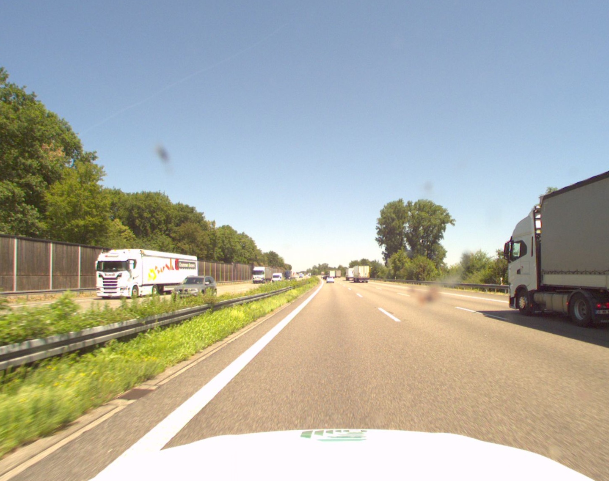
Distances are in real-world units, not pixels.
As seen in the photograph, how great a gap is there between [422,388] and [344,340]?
444 centimetres

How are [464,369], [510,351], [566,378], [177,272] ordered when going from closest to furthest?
[566,378] < [464,369] < [510,351] < [177,272]

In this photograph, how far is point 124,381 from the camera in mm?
5745

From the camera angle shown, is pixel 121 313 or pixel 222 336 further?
pixel 222 336

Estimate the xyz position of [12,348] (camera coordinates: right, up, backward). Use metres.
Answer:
(-3.73, -1.38, -5.40)

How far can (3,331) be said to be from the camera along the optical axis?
17.3 feet

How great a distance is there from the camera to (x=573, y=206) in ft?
38.4

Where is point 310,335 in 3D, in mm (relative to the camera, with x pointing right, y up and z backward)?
(170, -2498, -10735)

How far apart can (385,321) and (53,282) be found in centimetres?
3404

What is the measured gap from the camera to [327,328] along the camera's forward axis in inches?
483

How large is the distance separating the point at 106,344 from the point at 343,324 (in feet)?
23.6

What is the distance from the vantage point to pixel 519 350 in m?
7.75

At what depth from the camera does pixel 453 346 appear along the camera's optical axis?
8468mm

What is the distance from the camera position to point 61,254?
126 ft

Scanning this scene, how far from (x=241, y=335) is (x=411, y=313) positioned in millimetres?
7884

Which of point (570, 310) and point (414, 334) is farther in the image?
point (570, 310)

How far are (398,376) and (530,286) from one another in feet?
35.0

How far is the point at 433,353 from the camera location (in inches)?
299

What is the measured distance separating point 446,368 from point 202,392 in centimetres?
378

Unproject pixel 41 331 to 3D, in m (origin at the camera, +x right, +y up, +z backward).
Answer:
(-3.78, -1.32, -6.08)

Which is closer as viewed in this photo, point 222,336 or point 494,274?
point 222,336

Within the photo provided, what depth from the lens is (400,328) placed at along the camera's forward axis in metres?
11.7

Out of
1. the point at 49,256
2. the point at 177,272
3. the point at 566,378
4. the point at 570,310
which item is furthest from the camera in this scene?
the point at 177,272
